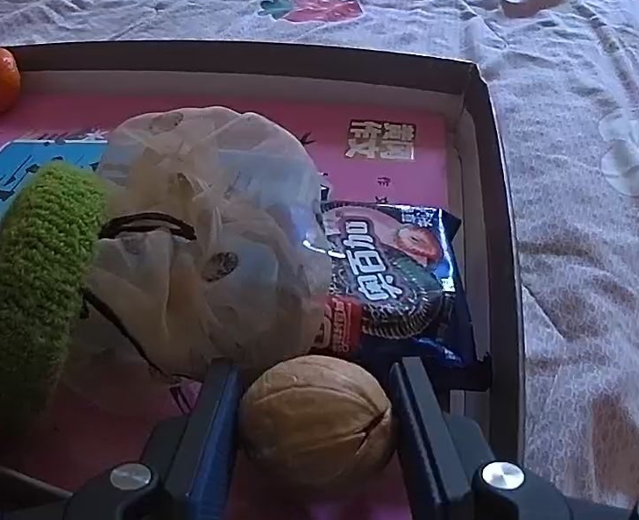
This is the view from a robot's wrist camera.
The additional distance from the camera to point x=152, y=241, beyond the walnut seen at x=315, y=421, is two centimetres.
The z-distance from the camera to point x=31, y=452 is thirteen centimetres.
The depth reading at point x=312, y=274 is twelve centimetres.
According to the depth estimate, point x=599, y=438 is fourteen centimetres from the camera.
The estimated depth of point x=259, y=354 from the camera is twelve centimetres.
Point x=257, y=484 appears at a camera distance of thirteen centimetres.
